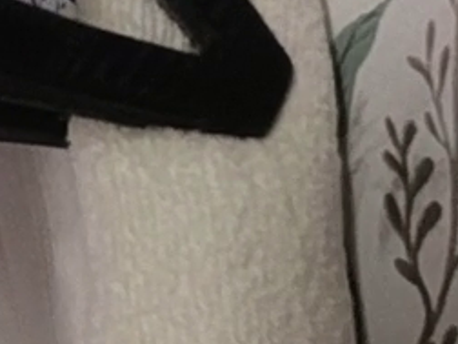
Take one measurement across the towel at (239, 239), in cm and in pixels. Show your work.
True size ~ 4.1 cm
Endpoints: (85, 254), (342, 230)
Size in pixels = sqrt((342 - 85)**2 + (254 - 230)**2) = 258 px
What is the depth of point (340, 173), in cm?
11.2
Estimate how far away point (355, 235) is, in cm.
10.9
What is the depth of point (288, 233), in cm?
9.3
